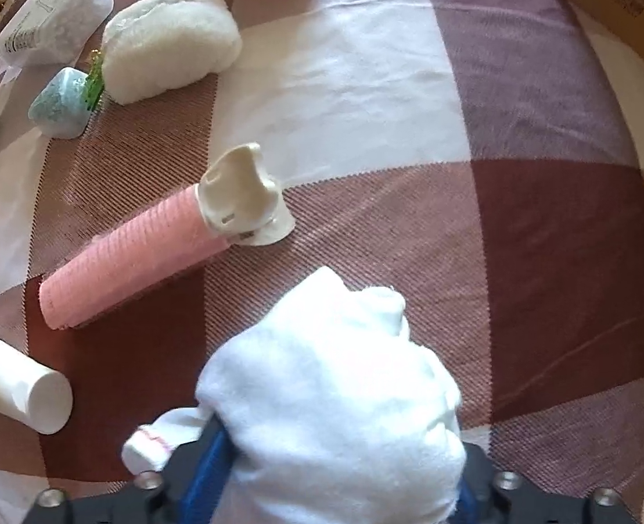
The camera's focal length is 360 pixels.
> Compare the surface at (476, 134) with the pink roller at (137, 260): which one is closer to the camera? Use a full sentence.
Of the two, the surface at (476, 134) and the pink roller at (137, 260), the one nearest the camera is the pink roller at (137, 260).
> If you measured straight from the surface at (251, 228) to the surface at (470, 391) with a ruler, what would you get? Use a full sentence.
A string stretched from the surface at (251, 228) to the surface at (470, 391) would measure 0.093 metres.
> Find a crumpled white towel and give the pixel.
(334, 418)
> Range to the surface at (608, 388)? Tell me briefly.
The surface at (608, 388) sits 0.108 metres from the camera.
